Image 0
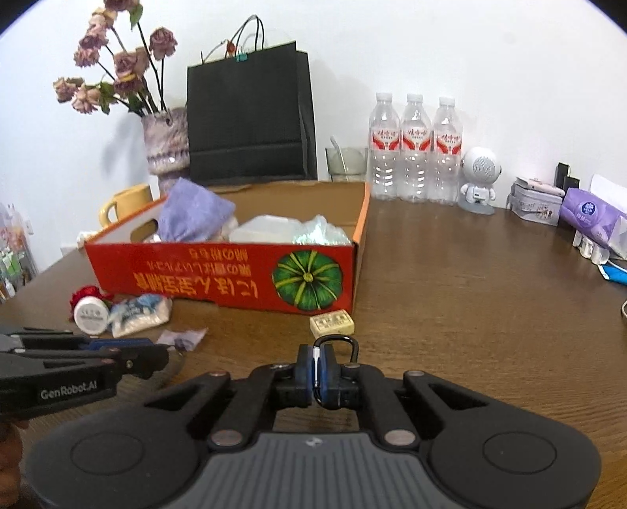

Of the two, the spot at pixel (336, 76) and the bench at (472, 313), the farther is the spot at pixel (336, 76).
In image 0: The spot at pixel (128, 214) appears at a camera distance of 21.7 in.
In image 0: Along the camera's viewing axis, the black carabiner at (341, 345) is 8.7 in out.
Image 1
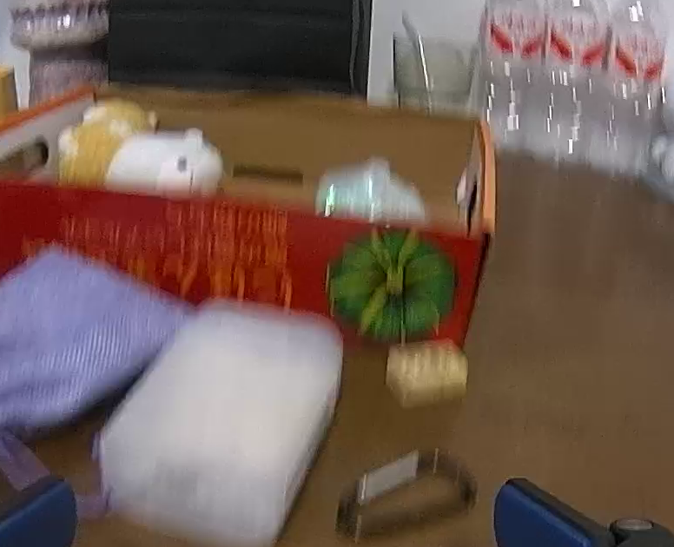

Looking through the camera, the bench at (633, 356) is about 12.9 in away.
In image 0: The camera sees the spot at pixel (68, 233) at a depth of 37.5 in.
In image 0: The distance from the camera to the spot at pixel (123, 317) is 9.5 in.
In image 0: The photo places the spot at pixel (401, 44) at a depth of 18.8 in.
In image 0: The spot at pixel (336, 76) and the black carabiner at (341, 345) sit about 21.9 in from each other.
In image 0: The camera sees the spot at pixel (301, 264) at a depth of 9.2 in.
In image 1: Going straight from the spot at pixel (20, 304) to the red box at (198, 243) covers 3.5 in.
